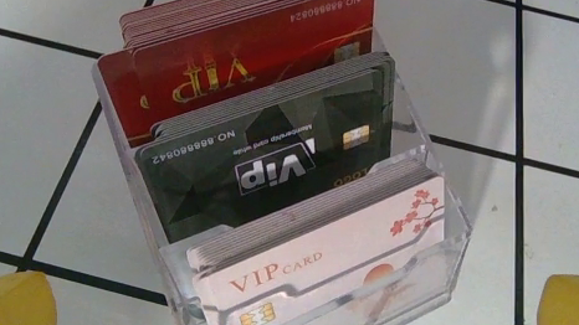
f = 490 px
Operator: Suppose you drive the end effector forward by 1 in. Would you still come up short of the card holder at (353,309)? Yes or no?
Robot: yes
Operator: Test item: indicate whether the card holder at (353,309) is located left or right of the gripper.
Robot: right
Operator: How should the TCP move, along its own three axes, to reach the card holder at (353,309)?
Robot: right by 0.8 in; down by 2.6 in; forward by 2.3 in
